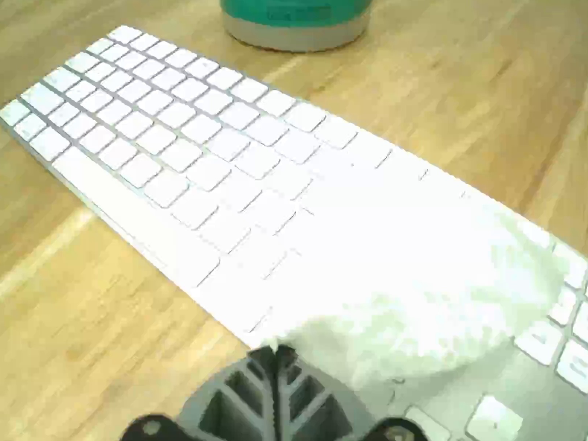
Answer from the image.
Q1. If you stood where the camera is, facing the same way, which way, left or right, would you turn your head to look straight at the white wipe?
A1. right

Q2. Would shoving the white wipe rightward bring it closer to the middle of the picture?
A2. no

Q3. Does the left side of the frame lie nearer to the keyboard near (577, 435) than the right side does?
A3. no

